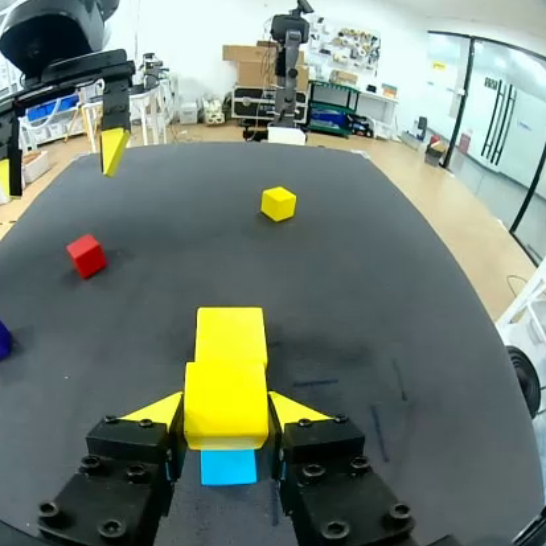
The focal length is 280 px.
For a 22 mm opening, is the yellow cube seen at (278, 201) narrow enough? no
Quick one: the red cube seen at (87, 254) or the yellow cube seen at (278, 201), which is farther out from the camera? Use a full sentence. Checking the yellow cube seen at (278, 201) against the red cube seen at (87, 254), the farther from the camera turns out to be the yellow cube.
